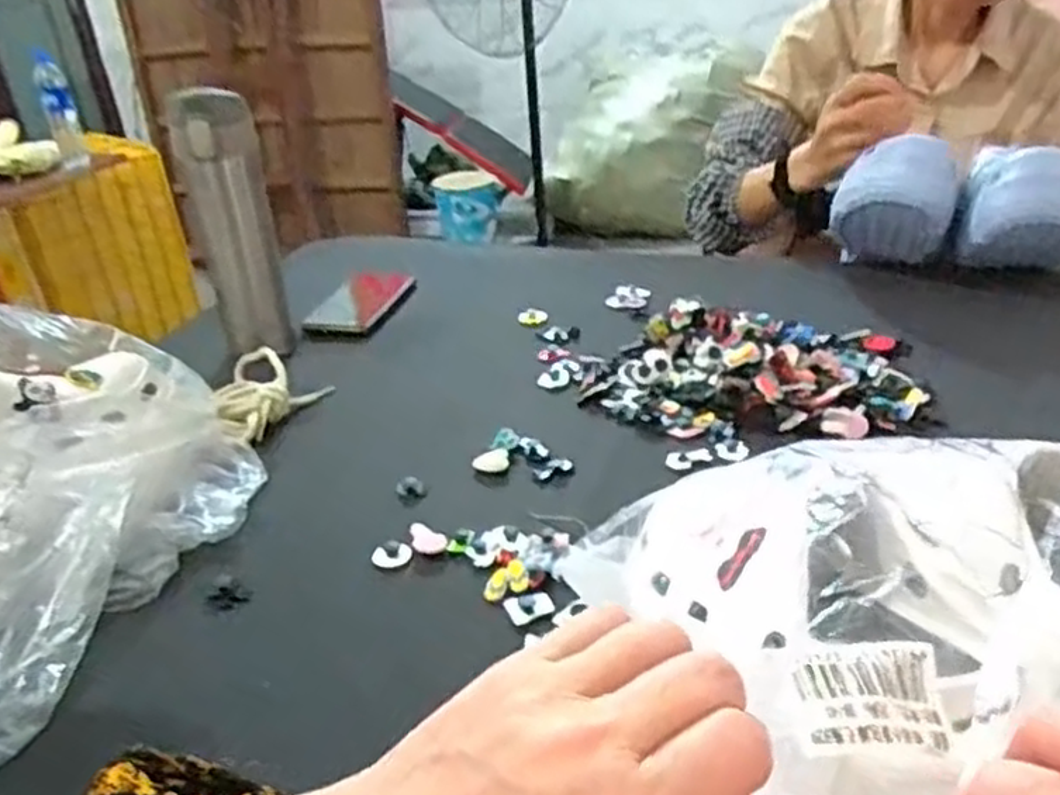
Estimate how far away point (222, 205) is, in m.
0.79
